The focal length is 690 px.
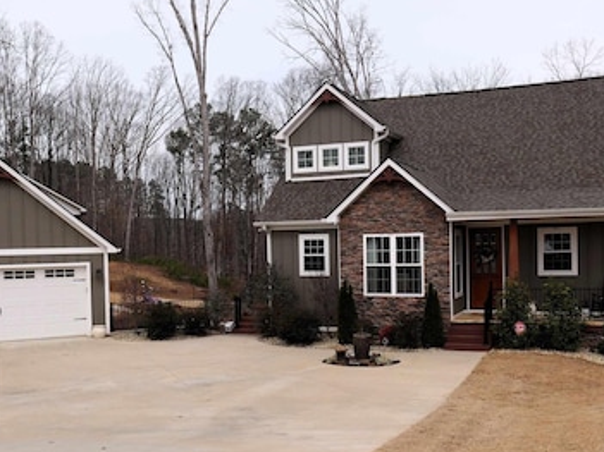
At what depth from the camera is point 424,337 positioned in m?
16.2

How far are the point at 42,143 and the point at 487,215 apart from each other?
36.0 metres

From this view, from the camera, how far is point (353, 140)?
67.0 ft

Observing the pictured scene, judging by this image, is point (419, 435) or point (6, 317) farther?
point (6, 317)

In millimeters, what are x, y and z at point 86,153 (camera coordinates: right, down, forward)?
(-13992, -4660, 45945)

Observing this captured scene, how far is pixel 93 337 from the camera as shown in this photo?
63.7 ft

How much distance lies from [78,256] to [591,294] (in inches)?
544

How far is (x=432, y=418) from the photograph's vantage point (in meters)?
9.12

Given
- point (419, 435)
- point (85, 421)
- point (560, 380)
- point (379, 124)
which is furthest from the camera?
point (379, 124)

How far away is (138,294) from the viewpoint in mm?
29516

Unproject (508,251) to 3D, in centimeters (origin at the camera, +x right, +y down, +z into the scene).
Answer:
(540, 68, 1778)

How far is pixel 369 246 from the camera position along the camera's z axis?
17.6 m

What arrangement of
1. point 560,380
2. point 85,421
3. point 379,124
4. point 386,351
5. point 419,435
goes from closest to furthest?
point 419,435, point 85,421, point 560,380, point 386,351, point 379,124

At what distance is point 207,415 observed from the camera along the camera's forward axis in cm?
982

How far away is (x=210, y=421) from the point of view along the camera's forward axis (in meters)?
9.37

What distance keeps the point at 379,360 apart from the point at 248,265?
2242 cm

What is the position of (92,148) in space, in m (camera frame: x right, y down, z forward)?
(-13.02, -4.76, 43.81)

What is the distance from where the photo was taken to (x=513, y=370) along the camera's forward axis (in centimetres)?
1292

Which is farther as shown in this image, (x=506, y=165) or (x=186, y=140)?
(x=186, y=140)

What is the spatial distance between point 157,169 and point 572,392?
42.6m

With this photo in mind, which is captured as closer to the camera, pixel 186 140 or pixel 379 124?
pixel 379 124

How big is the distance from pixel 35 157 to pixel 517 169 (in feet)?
112

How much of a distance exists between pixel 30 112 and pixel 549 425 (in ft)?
134
